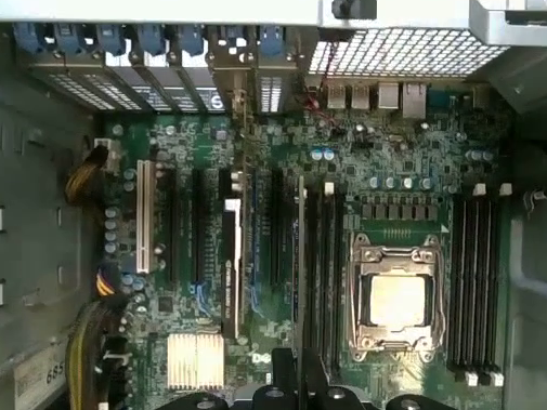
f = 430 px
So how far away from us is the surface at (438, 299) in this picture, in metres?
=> Close to 0.336 m.
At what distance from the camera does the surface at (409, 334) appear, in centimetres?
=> About 33.3 cm from the camera.
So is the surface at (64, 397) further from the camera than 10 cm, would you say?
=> yes
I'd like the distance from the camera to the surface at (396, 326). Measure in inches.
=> Looks like 13.1 in.
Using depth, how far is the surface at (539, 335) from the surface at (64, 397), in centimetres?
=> 34.0 cm or so.
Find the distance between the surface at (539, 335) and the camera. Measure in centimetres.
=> It's roughly 30.2 cm from the lens.
